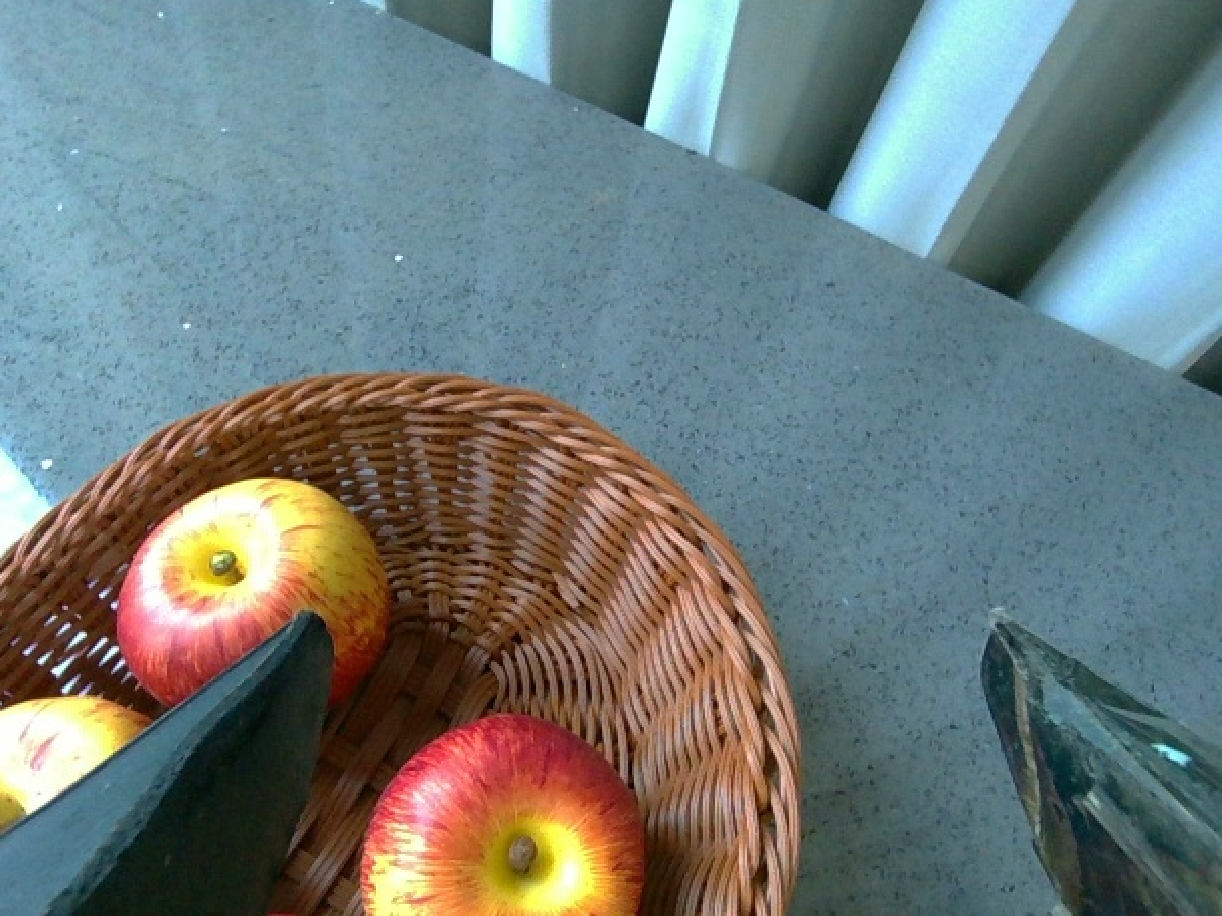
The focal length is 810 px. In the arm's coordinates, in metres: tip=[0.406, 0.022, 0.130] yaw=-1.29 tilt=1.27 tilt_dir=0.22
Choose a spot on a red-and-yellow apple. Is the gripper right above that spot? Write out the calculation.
Red-and-yellow apple: pixel (17, 757)
Where the gripper would land: (507, 890)
Error right in the image ≈ -0.122 m
Error up in the image ≈ 0.027 m
Image right, in the arm's axes = (cos(yaw), sin(yaw)) = (cos(-1.29), sin(-1.29)) = (0.277, -0.961)
Image up, in the arm's axes = (-sin(yaw), cos(yaw)) = (0.961, 0.277)
Move = error right × image right + error up × image up = -0.122 × (0.277, -0.961) + 0.027 × (0.961, 0.277) = (-0.008, 0.125) m
New position = tip + move = (0.406, 0.022) + (-0.008, 0.125) = (0.398, 0.147) m
Length of the move = √((-0.008)² + 0.125²) = 0.125 m
Lined up (within 0.02 m)? 0.125 ≥ 0.02, so no
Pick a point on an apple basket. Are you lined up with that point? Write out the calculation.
Apple basket: pixel (566, 590)
Where the gripper would land: (507, 890)
Error right in the image ≈ 0.018 m
Error up in the image ≈ 0.107 m
Image right, in the arm's axes = (cos(yaw), sin(yaw)) = (cos(-1.29), sin(-1.29)) = (0.277, -0.961)
Image up, in the arm's axes = (-sin(yaw), cos(yaw)) = (0.961, 0.277)
Move = error right × image right + error up × image up = 0.018 × (0.277, -0.961) + 0.107 × (0.961, 0.277) = (0.108, 0.012) m
New position = tip + move = (0.406, 0.022) + (0.108, 0.012) = (0.514, 0.034) m
Length of the move = √(0.108² + 0.012²) = 0.109 m
Lined up (within 0.02 m)? 0.109 ≥ 0.02, so no
